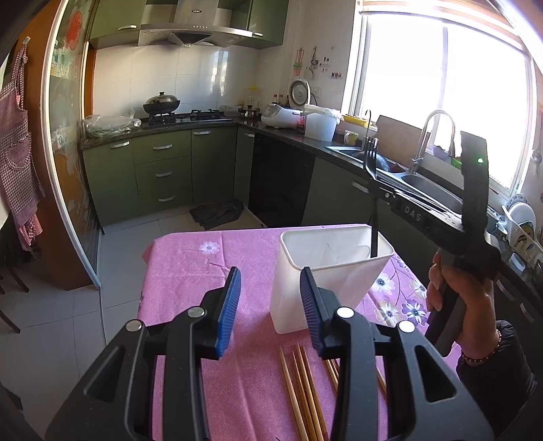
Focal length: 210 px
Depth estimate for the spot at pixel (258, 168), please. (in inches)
59.3

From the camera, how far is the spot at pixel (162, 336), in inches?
2.6

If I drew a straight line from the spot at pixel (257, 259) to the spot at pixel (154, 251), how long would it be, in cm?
22.0

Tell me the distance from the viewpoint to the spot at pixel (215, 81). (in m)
1.717

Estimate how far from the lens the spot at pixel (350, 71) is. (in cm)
120.4

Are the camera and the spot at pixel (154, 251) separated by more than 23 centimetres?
Yes

